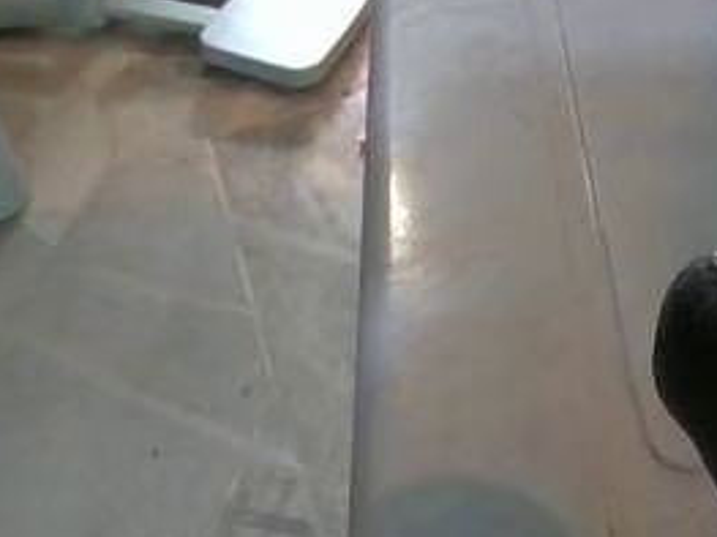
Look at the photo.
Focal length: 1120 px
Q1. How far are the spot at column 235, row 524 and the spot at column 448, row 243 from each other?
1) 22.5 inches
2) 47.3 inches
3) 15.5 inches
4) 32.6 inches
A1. 4)

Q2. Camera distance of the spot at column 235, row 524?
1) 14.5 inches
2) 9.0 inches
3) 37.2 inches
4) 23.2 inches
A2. 3)

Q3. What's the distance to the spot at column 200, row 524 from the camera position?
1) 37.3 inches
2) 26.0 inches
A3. 1)

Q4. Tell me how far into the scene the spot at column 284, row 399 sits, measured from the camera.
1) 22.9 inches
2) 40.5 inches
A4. 2)

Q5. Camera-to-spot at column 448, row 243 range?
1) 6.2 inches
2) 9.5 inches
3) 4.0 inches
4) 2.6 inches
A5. 1)

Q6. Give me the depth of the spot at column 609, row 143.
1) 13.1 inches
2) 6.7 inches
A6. 2)

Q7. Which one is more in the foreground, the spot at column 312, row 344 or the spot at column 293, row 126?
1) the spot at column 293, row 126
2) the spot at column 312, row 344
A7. 2)

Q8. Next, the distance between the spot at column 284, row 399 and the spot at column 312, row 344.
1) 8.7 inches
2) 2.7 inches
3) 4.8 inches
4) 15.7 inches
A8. 2)

